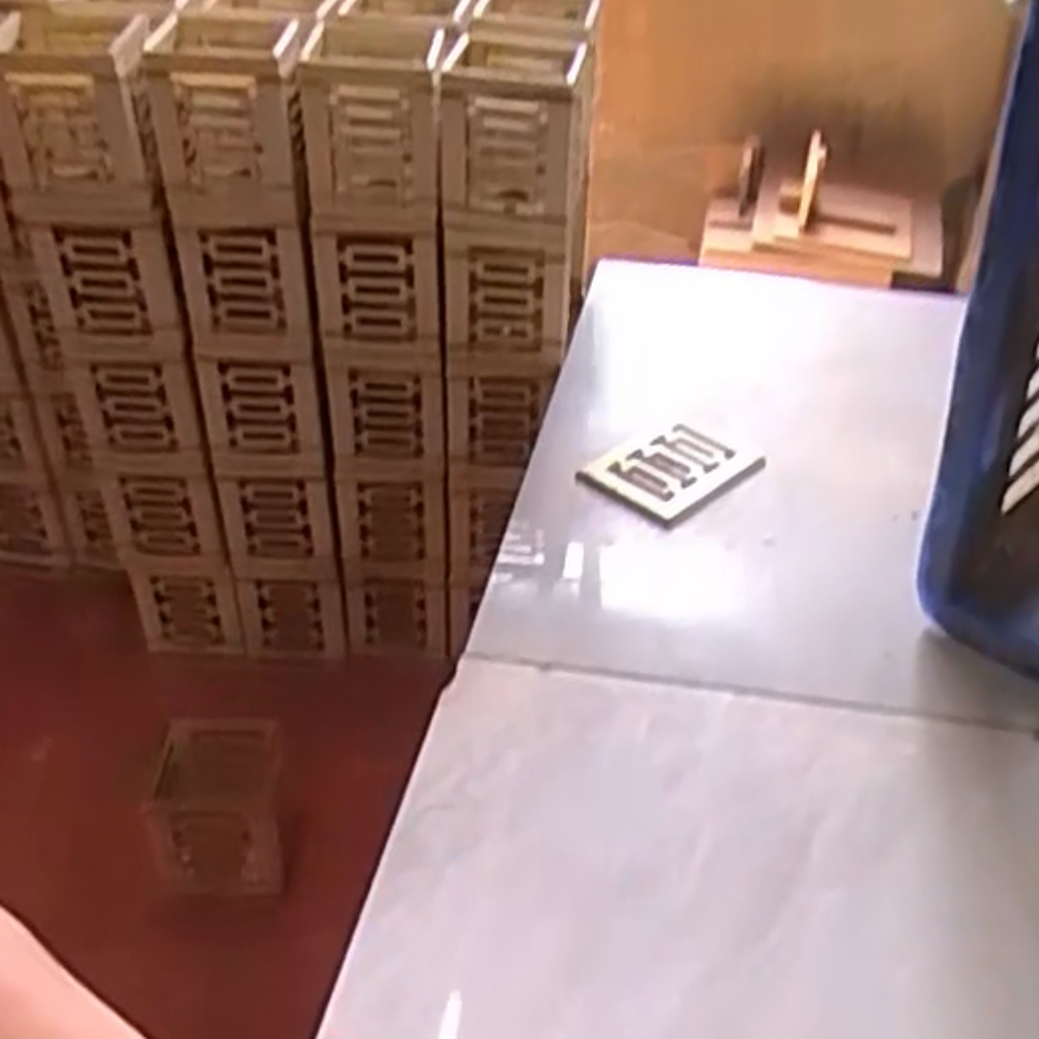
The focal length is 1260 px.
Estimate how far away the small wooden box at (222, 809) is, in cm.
72.9
